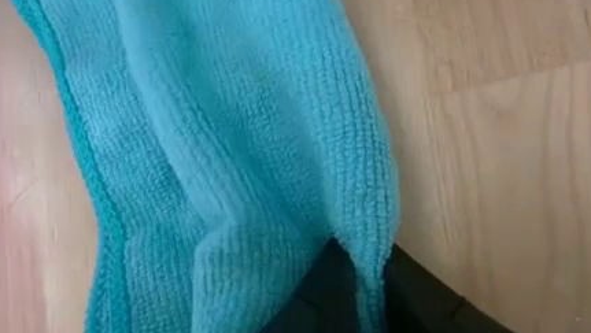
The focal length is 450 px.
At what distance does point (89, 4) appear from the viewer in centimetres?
15.0

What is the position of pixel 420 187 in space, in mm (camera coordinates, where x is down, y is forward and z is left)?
(5, 101, -29)

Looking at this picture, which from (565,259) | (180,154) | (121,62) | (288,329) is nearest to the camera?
(288,329)

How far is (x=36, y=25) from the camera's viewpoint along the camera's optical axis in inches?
6.30

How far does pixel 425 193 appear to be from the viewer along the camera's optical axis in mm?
100

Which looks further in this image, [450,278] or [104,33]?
[104,33]

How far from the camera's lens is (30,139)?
0.536ft

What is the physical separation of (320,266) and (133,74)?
0.272 feet

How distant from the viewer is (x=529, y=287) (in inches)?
3.51

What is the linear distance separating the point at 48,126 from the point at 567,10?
0.159 meters

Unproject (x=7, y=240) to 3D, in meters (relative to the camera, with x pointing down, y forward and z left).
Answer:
(0.027, 0.164, 0.102)

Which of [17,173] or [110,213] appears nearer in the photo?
[110,213]

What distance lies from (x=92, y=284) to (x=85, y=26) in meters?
0.082

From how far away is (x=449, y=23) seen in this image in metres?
0.102

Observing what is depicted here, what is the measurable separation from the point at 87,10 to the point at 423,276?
0.442ft

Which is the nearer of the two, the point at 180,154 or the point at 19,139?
the point at 180,154

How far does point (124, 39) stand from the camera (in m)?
0.138

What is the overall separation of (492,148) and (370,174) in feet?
0.090

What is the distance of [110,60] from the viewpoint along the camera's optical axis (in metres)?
0.144

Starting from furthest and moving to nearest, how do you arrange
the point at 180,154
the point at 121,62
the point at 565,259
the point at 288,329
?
the point at 121,62 > the point at 180,154 > the point at 565,259 > the point at 288,329

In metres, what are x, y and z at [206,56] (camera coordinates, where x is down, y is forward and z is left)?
(-0.030, 0.128, 0.025)

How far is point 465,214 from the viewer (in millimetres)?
96

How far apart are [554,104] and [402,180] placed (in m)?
0.036
